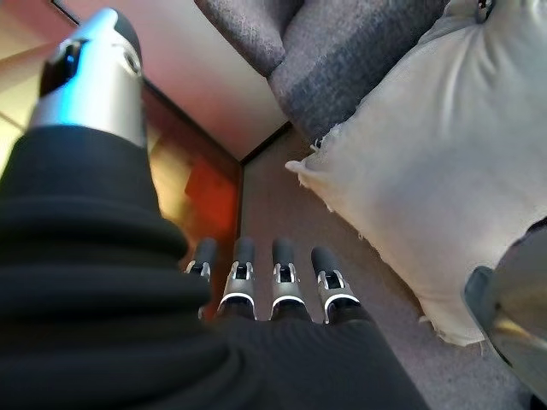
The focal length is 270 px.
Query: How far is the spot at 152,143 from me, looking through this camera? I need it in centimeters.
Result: About 101.7 centimeters
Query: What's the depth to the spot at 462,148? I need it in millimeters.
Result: About 343 millimeters
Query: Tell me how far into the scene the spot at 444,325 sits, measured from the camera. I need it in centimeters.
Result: About 43.2 centimeters
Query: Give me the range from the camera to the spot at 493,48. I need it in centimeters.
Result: About 30.9 centimeters
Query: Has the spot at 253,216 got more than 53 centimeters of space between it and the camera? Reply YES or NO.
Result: YES
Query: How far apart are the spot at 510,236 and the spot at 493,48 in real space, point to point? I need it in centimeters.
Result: About 25.0 centimeters
